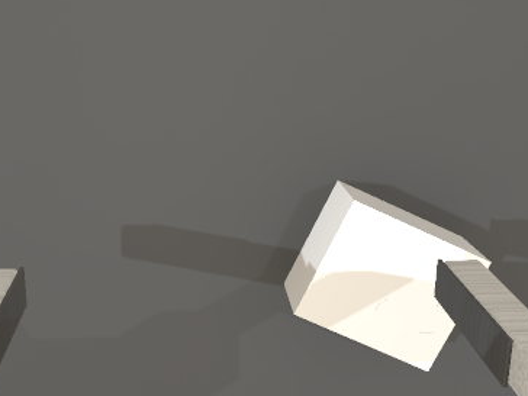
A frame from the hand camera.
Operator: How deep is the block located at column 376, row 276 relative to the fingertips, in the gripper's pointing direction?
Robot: That'd be 16 millimetres.
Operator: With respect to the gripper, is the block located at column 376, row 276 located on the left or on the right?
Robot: From what I can see, right.
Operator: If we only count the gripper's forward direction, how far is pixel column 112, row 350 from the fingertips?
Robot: 33 millimetres along the approach axis.
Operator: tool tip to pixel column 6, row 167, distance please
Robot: The fingertips are 69 millimetres from pixel column 6, row 167.
